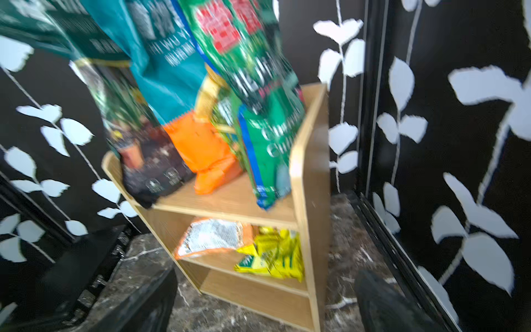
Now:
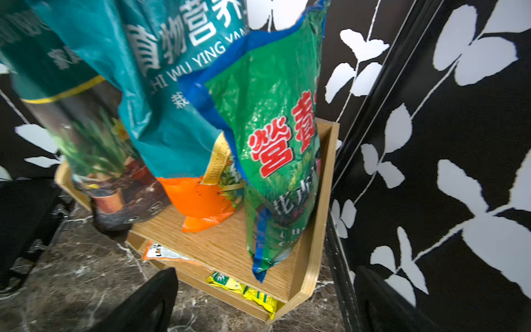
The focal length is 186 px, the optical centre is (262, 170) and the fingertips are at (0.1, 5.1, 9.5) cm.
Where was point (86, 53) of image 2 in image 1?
[110, 31]
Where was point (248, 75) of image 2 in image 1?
out of view
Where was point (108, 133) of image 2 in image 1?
[127, 93]
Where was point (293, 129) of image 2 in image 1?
[233, 12]
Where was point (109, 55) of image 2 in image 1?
[122, 31]
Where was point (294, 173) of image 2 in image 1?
[247, 51]
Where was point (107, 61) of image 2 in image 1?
[121, 33]
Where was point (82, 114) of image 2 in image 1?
[109, 76]
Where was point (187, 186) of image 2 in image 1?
[187, 128]
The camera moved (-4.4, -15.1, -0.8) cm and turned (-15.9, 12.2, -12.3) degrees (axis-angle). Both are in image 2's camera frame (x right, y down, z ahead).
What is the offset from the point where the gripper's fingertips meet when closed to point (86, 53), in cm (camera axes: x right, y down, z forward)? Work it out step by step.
Same point in image 1: (110, 31)
Lens distortion: small
Without the rotation = (110, 31) rotated by (15.9, -12.2, 12.3) degrees = (4, -208)
Disparity in y = -208 − 53 = -261 px
Pixels from centre = -208 − 170 = -378 px
Depth = (focal length × move down − pixels from centre × move ahead) / disparity = (186 × (-15.1) − (-378) × (-0.8)) / (-261) = (-2808.6 − 302.4) / (-261) = -3111 / (-261) = 11.9 cm
Right of the camera ≈ -11.3 cm
Down from the camera ≈ -7.0 cm
Offset = (right, down, depth) − fingertips = (-11.3, -7.0, 11.9) − (0.1, 5.1, 9.5) = (-11.4, -12.1, 2.4) cm
Would closing now pinch that exact spot? no
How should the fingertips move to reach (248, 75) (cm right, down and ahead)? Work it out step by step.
Same point in image 1: out of view, so can't triangulate
Depth ≈ 9.2 cm
Right of the camera ≈ -0.7 cm
Down from the camera ≈ -4.4 cm
Offset = (right, down, depth) − fingertips = (-0.7, -4.4, 9.2) − (0.1, 5.1, 9.5) = (-0.8, -9.5, -0.3) cm
Would closing now pinch that exact spot? no
